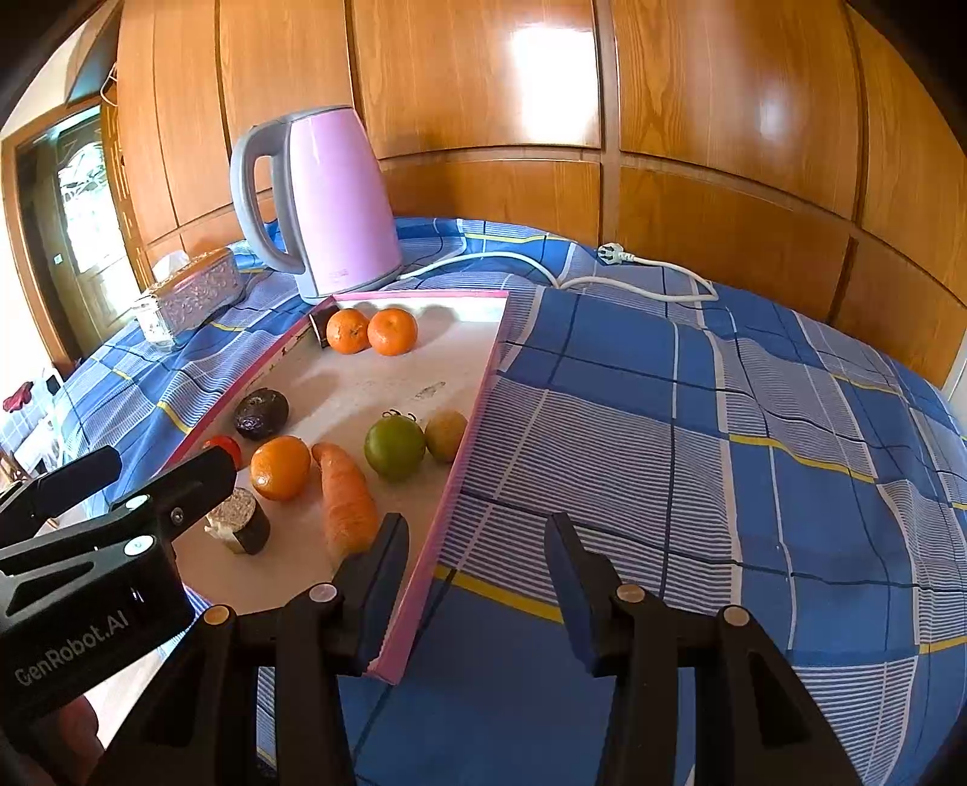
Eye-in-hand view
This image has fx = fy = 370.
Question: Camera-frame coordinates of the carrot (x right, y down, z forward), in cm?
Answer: [-5.2, 4.3, 14.7]

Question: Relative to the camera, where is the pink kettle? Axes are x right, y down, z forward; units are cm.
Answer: [-15.3, -21.8, 35.1]

